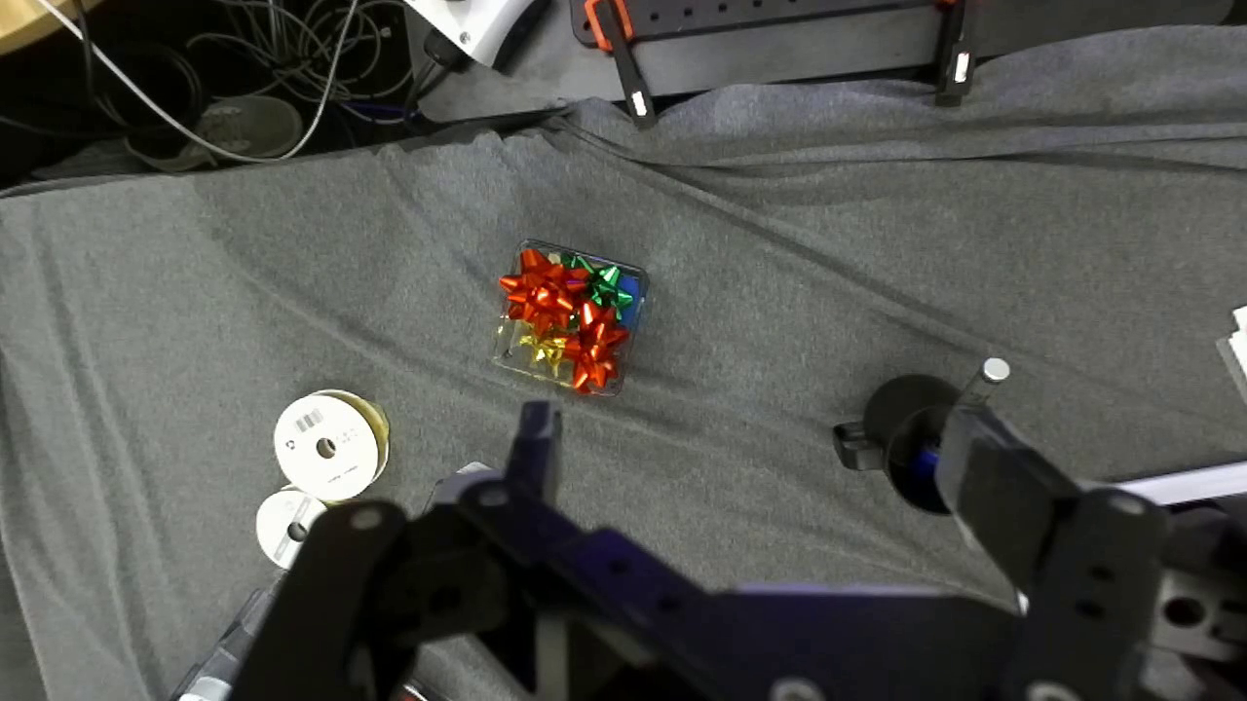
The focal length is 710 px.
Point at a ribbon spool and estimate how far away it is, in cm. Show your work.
Pixel: (331, 434)
Edges: (279, 418), (382, 470)
Span in the image = √((382 - 279)² + (470 - 418)²) = 115 px
True span ≈ 11.2 cm
Depth = focal length · true span / span in the image = 710 · 11.2 / 115 = 69.1 cm
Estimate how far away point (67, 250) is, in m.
0.71
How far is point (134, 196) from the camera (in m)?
0.69
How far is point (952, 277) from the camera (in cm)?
57.5
